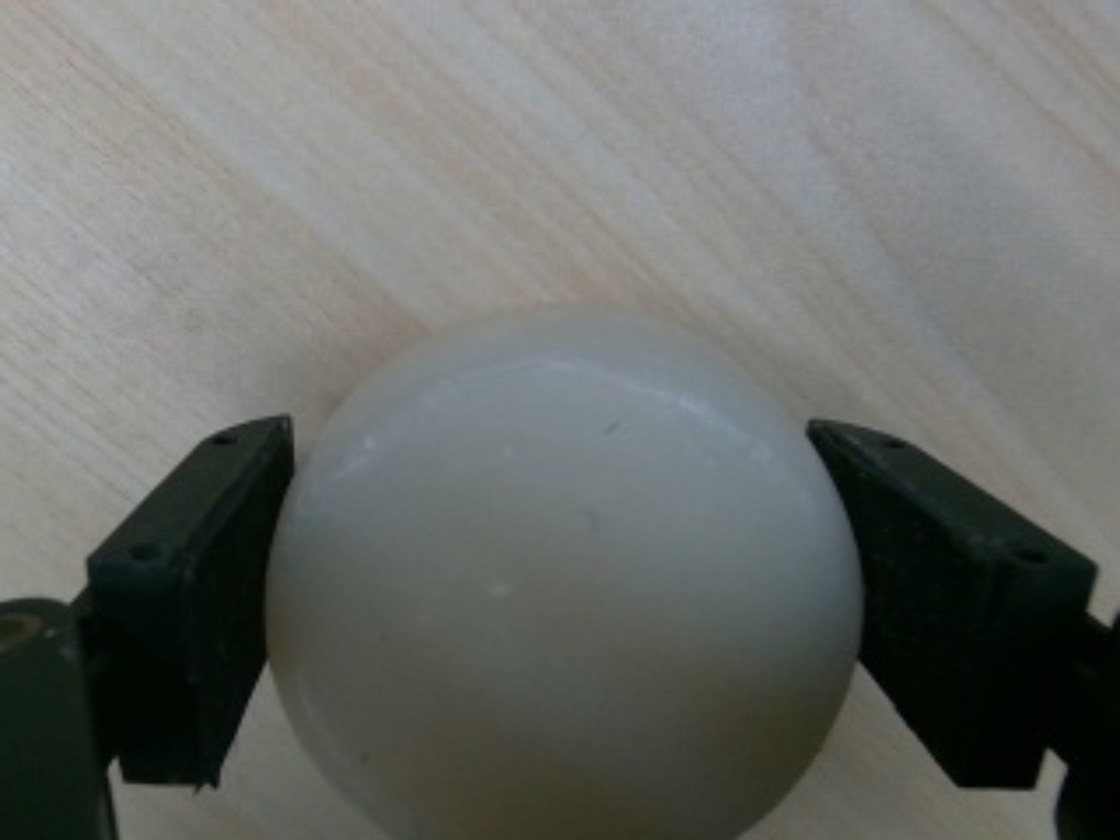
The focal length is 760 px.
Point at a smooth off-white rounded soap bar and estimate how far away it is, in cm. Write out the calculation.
Pixel: (561, 579)
Endpoints: (271, 575), (855, 575)
Size in the image = 855 - 271 = 584 px
True size ≈ 6.2 cm
Distance from the camera = focal length * true size / size in the image = 760 * 6.2 / 584 = 8.1 cm
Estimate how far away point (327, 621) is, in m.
0.080
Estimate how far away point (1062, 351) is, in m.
0.105
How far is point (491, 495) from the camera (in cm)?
7.6
